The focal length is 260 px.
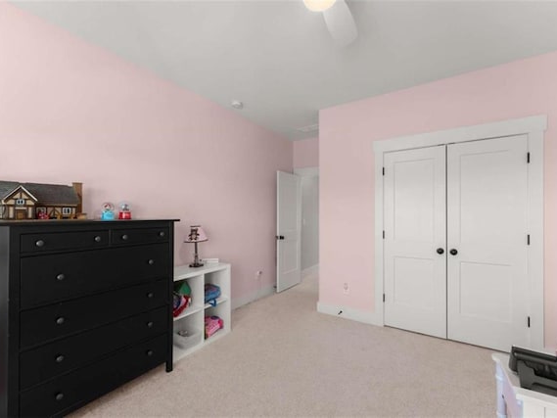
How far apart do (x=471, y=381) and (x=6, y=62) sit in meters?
4.00

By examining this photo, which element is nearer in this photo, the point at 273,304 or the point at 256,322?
the point at 256,322

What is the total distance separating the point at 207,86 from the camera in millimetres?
2865

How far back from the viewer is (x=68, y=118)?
199cm

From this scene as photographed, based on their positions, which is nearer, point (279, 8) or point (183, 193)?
point (279, 8)

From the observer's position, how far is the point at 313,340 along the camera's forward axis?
2709 mm

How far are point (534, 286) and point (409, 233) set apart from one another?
107 centimetres

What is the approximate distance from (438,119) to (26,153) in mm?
3595

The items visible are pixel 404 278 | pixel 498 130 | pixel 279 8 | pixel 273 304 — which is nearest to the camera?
pixel 279 8

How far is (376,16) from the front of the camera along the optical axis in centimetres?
186

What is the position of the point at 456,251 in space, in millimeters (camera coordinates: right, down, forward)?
(1791, 425, 2707)

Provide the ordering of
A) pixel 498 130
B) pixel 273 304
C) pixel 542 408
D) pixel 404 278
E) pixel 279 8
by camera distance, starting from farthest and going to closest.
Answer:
pixel 273 304, pixel 404 278, pixel 498 130, pixel 279 8, pixel 542 408

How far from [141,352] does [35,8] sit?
8.25 feet

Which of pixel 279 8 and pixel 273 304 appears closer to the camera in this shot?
pixel 279 8

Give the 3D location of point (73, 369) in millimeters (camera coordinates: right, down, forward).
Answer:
(-1250, 980, 1590)

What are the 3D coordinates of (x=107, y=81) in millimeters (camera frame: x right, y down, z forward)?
(-1462, -1084, 2227)

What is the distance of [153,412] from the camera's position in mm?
1701

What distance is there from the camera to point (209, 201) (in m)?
3.23

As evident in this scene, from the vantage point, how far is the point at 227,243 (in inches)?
137

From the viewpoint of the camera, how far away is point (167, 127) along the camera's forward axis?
2.74m

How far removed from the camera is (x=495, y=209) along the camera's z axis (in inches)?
100

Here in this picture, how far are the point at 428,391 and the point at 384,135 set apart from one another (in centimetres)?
246

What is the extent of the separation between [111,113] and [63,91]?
35 cm
